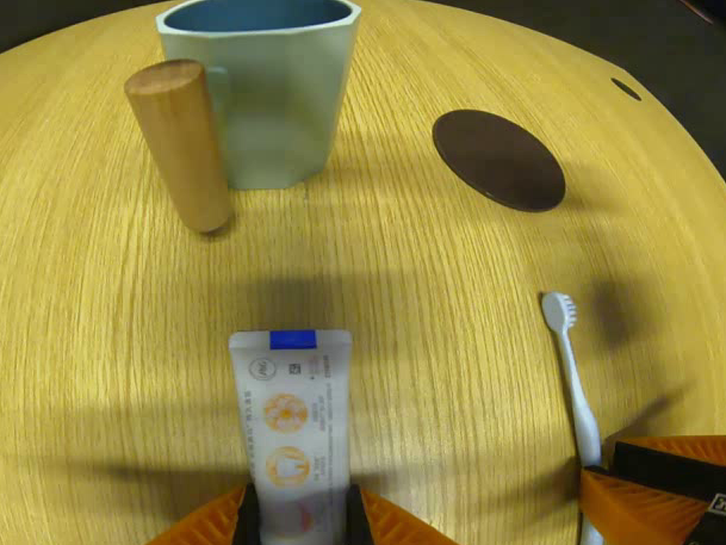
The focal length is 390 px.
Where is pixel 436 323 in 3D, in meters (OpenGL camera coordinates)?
(0.035, -0.026, -0.177)

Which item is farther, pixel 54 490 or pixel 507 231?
pixel 507 231

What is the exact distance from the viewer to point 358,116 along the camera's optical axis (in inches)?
9.08

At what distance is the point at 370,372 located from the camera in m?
0.161

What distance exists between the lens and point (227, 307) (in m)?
0.161

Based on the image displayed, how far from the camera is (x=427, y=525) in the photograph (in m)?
0.097

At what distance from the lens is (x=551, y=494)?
152 mm

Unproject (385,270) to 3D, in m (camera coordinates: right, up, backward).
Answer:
(0.011, 0.002, -0.184)

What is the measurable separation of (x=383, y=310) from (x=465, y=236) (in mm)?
69

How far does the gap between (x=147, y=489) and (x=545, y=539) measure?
0.208m

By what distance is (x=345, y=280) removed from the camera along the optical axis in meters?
0.177

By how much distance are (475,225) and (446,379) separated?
0.098 metres

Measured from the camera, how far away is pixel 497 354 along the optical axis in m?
0.177

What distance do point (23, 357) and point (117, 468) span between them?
0.082 metres

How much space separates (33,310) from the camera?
14.0 centimetres

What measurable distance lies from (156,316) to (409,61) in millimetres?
299

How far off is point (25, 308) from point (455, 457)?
0.233 m

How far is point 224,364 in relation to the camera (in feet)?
0.490

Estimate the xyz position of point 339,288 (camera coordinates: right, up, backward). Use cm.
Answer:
(-1.1, -0.8, -17.5)

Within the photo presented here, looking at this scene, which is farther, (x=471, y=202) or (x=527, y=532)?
(x=471, y=202)

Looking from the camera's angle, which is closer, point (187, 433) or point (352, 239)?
point (187, 433)
